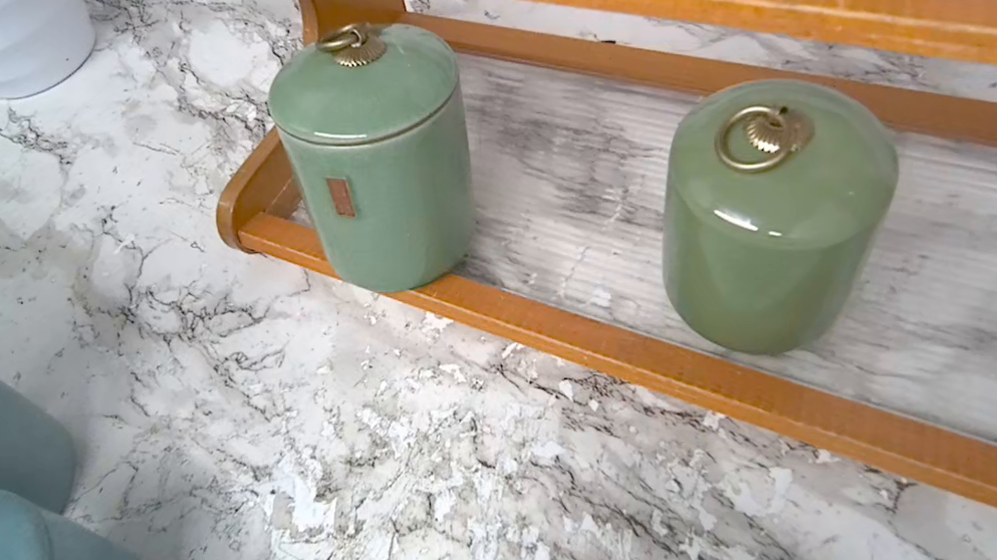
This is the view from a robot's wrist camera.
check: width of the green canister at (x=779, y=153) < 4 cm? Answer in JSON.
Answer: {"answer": false}
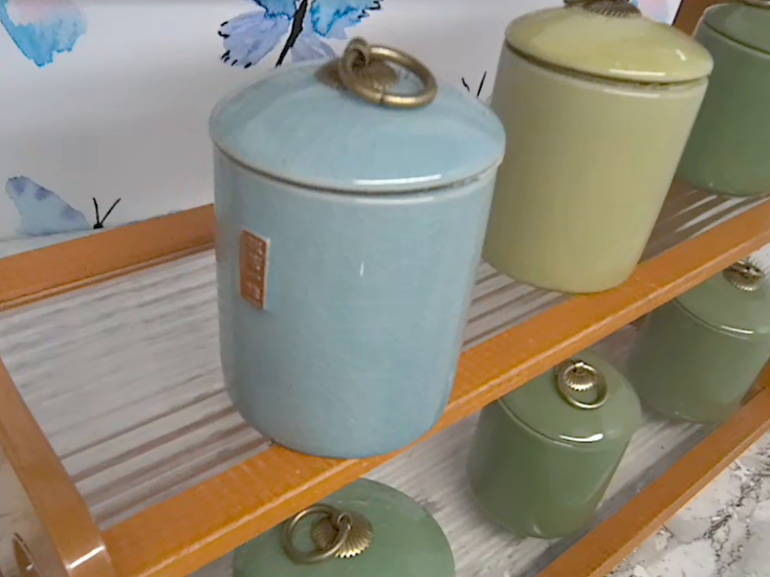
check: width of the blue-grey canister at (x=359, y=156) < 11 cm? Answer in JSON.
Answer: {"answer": true}
